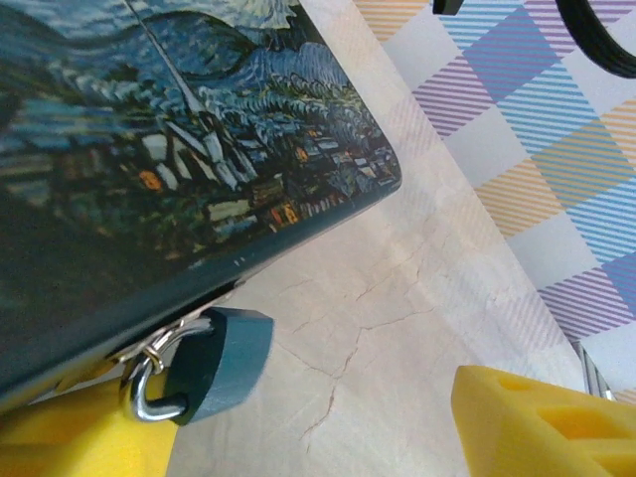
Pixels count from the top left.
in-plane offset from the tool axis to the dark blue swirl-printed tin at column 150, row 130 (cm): left 2.7, then up 6.1
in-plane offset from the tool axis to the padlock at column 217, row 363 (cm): left 2.1, then up 1.3
